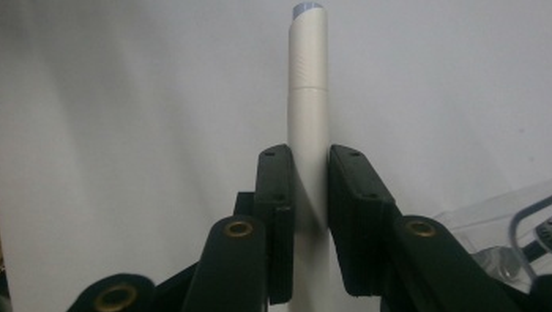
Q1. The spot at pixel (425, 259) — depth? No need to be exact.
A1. approx. 60 mm

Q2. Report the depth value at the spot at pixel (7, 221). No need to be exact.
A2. approx. 166 mm

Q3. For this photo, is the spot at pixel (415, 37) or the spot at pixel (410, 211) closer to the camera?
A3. the spot at pixel (410, 211)

